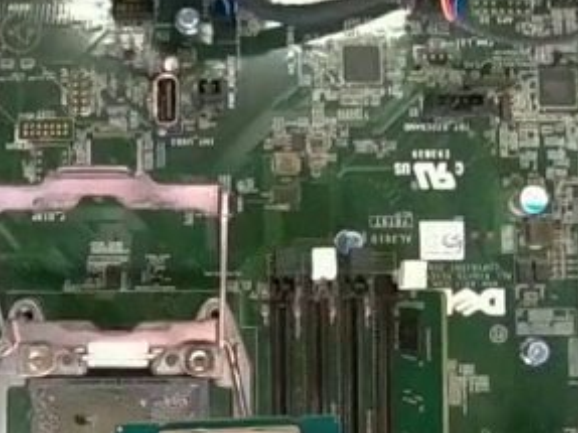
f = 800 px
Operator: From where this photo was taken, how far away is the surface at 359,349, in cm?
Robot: 23.3 centimetres
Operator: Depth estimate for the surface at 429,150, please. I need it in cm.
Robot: 24.4 centimetres
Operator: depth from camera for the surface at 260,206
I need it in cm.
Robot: 23.7 centimetres
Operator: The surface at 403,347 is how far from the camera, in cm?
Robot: 22.4 centimetres
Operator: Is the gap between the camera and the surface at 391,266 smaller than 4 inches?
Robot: no
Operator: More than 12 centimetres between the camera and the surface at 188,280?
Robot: yes
